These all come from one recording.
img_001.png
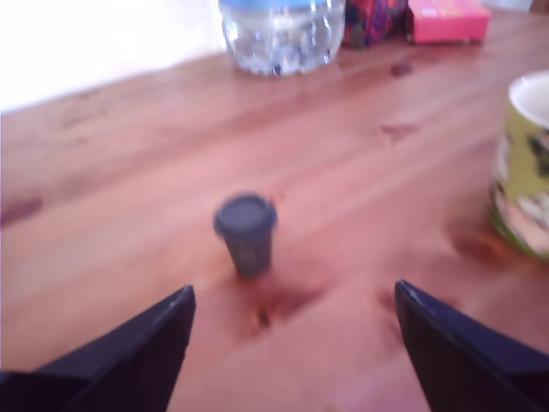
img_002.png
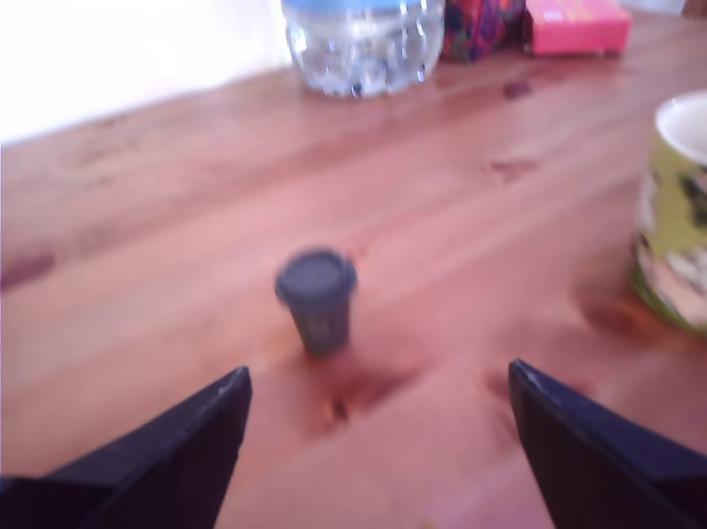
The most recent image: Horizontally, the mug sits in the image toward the right.
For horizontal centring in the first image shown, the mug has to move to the left.
